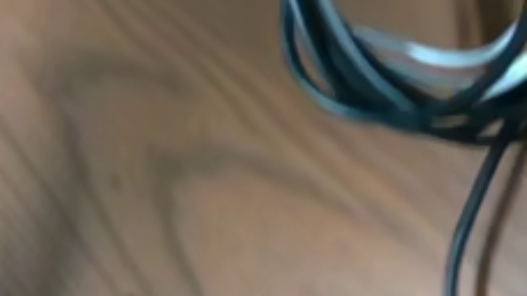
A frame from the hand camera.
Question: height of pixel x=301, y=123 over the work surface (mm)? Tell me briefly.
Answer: Its height is 0 mm.

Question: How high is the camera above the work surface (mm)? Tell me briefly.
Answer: It's 224 mm up.

